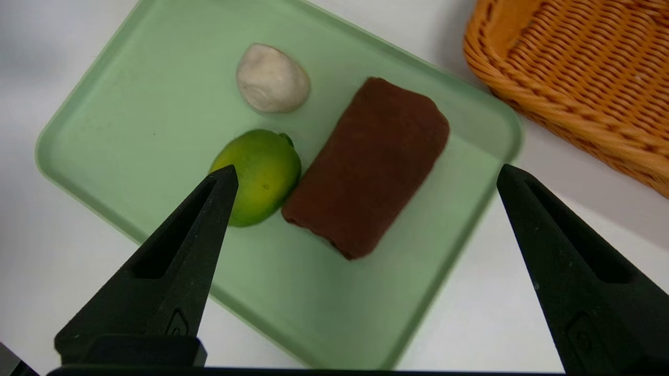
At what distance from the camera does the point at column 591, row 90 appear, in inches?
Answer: 11.0 in
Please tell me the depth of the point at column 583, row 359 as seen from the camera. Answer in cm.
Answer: 7.3 cm
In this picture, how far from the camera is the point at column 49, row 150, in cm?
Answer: 32.5 cm
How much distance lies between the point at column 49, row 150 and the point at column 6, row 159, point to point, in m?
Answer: 0.046 m
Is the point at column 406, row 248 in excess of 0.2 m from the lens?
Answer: yes
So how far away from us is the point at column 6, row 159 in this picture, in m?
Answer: 0.329 m
